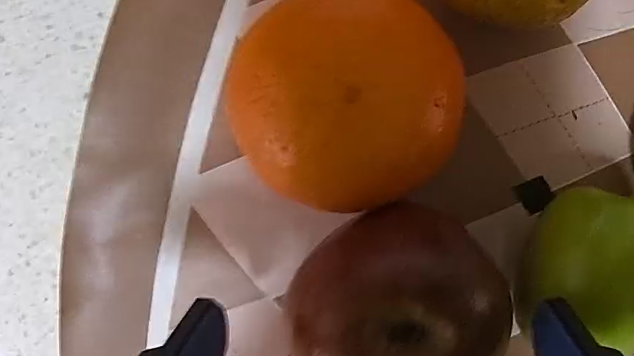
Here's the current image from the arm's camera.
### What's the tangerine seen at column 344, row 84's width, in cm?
Probably around 6 cm.

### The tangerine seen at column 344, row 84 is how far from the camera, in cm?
Close to 10 cm.

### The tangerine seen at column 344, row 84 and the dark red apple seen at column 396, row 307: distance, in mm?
Just about 52 mm.

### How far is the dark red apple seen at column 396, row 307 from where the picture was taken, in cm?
Roughly 10 cm from the viewpoint.

